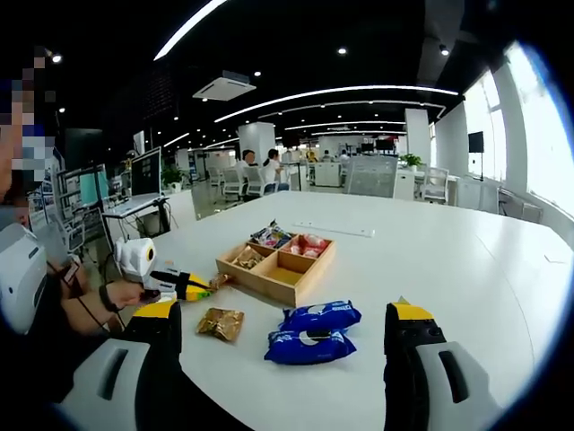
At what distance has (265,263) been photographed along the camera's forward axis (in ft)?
1.288

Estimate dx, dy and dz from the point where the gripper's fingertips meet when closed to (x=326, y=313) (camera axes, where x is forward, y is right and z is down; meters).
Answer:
(0.113, 0.050, 0.079)

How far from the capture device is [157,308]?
0.080 metres

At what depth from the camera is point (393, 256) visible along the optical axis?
16.90 inches

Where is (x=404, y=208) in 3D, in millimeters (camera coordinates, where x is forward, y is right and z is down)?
(806, 603, -53)

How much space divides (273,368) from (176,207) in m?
2.180

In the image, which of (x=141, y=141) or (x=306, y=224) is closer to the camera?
(x=306, y=224)

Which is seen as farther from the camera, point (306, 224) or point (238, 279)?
point (306, 224)

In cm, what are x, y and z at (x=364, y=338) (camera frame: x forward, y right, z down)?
(22.3, 12.2, 17.7)

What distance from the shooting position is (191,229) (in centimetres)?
74.0

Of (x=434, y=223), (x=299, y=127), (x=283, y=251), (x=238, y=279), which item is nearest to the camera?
(x=238, y=279)

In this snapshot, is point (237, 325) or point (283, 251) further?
point (283, 251)

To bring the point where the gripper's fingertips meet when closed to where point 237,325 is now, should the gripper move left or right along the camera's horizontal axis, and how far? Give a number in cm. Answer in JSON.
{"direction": "left", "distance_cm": 8.6}

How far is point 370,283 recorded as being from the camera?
34.6cm

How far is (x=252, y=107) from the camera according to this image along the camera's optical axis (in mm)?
4352

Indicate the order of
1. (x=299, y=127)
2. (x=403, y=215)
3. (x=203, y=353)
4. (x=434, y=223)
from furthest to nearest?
(x=299, y=127) → (x=403, y=215) → (x=434, y=223) → (x=203, y=353)

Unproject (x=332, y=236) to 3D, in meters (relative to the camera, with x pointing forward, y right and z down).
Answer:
(0.587, 0.156, 0.055)

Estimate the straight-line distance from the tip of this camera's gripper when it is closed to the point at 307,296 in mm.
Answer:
227

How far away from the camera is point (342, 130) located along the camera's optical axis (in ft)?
17.652

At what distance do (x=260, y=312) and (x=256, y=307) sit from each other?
0.014m

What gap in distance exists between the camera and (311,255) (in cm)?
41.6

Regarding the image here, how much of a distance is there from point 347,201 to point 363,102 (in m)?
4.873

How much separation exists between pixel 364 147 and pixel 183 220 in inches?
213.15

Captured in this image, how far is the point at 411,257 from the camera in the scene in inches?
16.04

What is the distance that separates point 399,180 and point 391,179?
1.739 m

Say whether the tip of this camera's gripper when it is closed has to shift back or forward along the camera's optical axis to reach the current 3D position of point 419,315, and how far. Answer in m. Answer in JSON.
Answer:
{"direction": "back", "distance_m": 0.059}

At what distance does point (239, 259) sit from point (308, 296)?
0.567 ft
